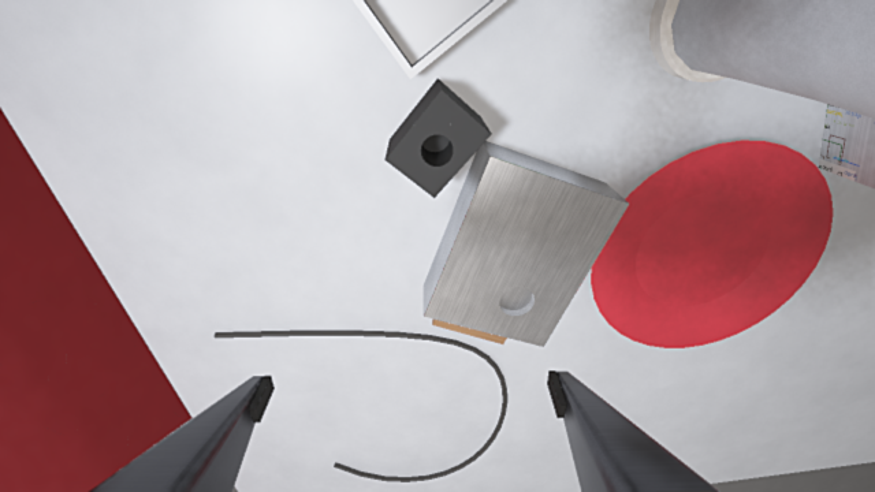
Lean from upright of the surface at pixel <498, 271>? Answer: 90 degrees
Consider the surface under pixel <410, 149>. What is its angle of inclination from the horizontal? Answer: 0 degrees
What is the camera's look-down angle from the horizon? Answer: 62 degrees
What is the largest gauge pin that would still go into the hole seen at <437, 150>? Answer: 2.4cm
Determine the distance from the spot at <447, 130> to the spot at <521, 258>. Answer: 12.9cm
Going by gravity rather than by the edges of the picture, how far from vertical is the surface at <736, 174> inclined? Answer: 75 degrees
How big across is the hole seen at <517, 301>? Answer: 3.1cm
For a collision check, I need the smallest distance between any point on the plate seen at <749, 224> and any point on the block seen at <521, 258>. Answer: 1.3cm
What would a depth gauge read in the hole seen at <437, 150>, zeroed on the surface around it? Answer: 3.9cm
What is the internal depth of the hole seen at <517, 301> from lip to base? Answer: 0.8cm
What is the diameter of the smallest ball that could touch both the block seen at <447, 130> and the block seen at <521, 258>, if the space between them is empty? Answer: 1.3cm
